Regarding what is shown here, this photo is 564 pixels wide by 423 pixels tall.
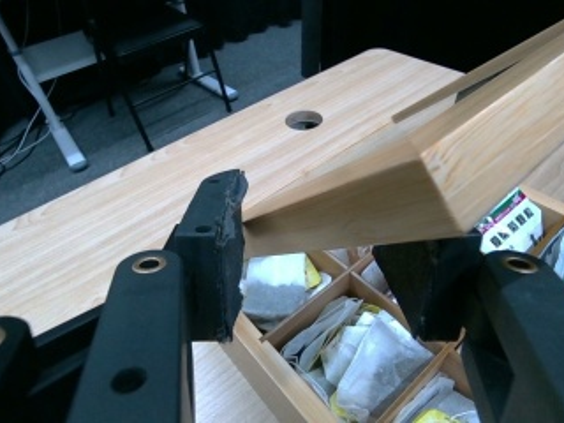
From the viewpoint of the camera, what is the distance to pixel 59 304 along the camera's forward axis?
1.070 feet

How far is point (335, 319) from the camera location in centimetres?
21.9

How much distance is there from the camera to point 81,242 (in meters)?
0.378

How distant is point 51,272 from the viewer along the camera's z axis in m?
0.353

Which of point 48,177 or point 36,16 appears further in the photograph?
point 36,16

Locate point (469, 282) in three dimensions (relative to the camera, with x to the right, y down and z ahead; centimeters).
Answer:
(4.0, 1.5, 8.0)

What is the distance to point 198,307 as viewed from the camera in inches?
3.32

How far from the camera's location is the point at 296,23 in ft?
9.069

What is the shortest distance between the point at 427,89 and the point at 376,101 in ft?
0.272

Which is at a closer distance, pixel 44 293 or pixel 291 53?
pixel 44 293

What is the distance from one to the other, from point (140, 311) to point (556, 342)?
64mm

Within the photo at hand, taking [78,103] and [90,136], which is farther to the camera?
[78,103]

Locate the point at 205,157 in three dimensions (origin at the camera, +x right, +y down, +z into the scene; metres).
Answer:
(-0.093, -0.066, 0.467)

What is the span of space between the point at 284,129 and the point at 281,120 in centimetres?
2.2

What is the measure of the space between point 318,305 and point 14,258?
0.315m

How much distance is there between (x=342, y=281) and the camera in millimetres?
234

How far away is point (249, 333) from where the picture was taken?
0.693ft
